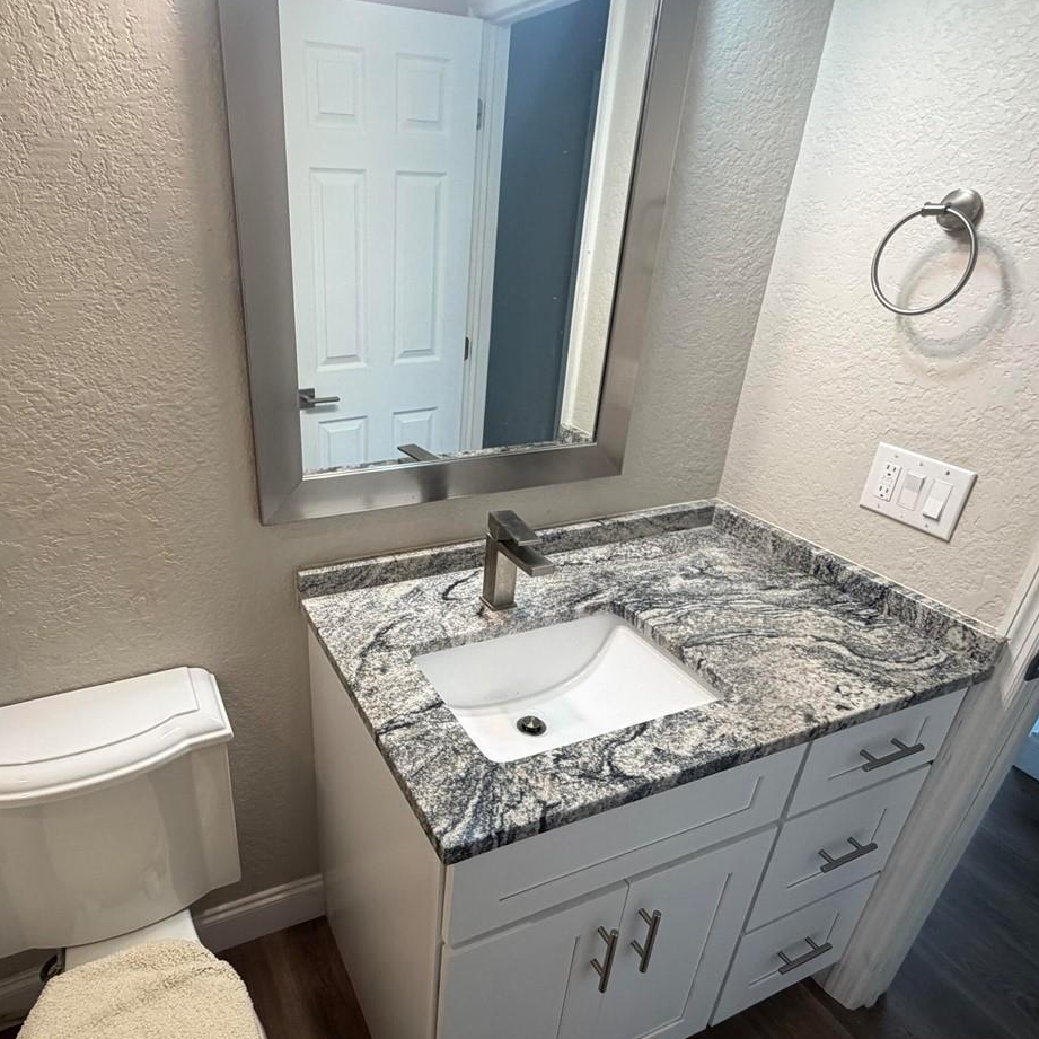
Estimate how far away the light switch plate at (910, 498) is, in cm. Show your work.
Opposite edges: (867, 475), (963, 508)
Actual size ≈ 17.6 cm
Size in pixels = √((963 − 867)² + (508 − 475)²) = 102 px
Focal length ≈ 730 px
Distance from the camera = focal length × actual size / size in pixels = 730 × 17.6 / 102 = 126.0 cm
